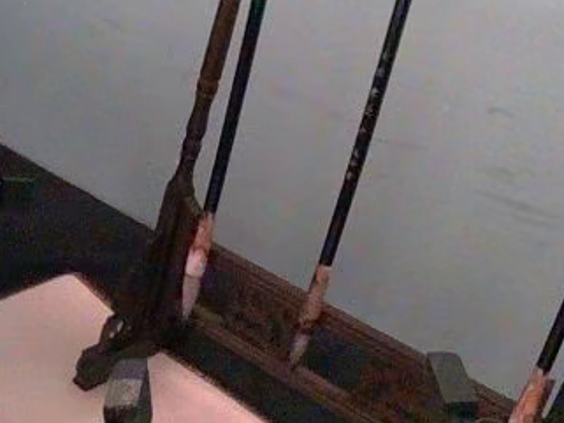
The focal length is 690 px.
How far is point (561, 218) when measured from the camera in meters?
0.49

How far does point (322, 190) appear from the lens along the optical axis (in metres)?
0.58

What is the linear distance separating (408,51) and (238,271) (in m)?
0.22

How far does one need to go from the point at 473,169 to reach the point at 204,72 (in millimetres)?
217

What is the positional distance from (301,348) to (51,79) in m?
0.48

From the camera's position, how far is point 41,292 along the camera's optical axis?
52.8cm

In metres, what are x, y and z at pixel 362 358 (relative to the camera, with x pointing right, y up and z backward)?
(0.045, -0.083, -0.400)

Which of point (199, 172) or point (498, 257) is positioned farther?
point (199, 172)

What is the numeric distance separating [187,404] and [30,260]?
7.92 inches

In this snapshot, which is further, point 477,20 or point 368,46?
point 368,46

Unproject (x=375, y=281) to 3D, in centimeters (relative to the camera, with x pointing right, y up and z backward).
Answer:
(7.5, -5.7, -57.4)

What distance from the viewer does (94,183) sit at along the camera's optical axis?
2.395 feet

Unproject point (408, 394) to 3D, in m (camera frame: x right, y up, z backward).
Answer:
(0.068, -0.099, -0.386)

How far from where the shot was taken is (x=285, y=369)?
0.42 meters

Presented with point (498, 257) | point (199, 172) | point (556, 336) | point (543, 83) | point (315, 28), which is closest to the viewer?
point (556, 336)

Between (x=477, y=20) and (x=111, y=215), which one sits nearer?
(x=477, y=20)

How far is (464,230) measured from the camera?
1.722ft

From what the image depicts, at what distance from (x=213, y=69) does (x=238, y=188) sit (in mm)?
229

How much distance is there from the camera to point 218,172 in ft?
1.36

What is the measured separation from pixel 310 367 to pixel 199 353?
0.371ft

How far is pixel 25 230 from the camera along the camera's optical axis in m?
0.61

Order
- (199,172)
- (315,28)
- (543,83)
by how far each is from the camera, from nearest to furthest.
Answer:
1. (543,83)
2. (315,28)
3. (199,172)

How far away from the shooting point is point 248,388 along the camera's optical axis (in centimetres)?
48.5
